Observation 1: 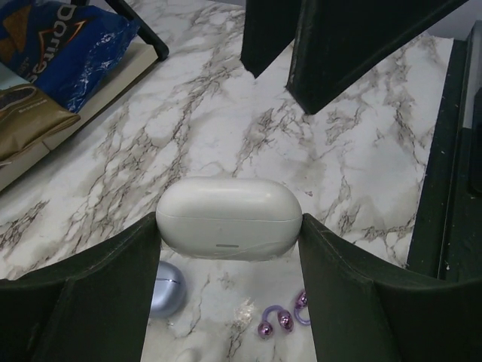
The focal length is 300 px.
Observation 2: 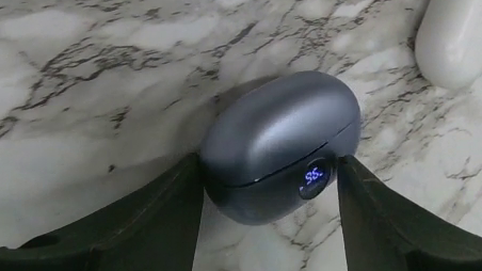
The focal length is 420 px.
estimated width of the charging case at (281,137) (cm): 4
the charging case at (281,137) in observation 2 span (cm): 6
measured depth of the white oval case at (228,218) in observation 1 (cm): 13
